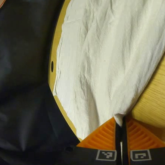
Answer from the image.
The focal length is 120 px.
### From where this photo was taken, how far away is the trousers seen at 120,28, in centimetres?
11.3

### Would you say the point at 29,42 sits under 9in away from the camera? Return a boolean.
False

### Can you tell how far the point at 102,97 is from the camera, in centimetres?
15.7

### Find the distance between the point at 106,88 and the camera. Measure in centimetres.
14.6

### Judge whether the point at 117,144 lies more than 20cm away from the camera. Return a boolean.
False

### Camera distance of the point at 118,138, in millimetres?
93

